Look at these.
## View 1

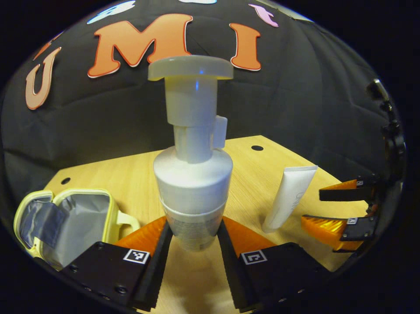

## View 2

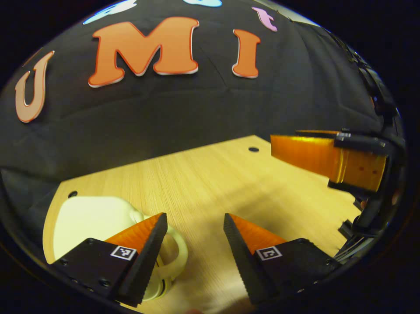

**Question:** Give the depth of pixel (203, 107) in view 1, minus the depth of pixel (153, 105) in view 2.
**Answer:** -13.3 in.

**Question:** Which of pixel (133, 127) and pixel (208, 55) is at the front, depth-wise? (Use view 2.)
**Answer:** Pixel (208, 55).

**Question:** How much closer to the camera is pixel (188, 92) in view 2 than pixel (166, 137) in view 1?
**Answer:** 5.2 in.

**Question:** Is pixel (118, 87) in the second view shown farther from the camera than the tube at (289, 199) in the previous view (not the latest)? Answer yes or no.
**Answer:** Yes.

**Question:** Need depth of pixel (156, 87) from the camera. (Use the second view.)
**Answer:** 14.4 in.

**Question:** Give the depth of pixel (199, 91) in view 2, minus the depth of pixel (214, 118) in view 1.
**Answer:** 14.0 in.

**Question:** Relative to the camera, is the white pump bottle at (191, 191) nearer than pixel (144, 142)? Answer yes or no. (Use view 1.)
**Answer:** Yes.

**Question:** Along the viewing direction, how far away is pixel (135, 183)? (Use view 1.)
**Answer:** 15.5 in.

